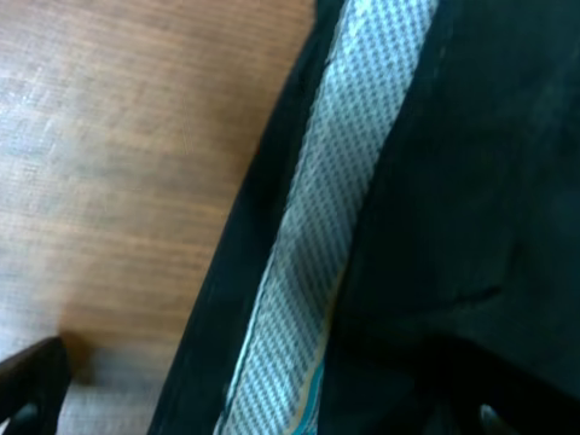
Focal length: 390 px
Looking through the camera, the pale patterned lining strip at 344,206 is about 4.1 inches away.
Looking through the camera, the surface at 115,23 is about 3.5 inches away.
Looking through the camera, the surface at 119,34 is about 3.5 inches away.
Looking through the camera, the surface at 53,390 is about 3.3 inches away.
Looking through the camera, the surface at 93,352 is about 4.0 inches away.
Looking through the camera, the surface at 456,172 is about 4.4 inches away.
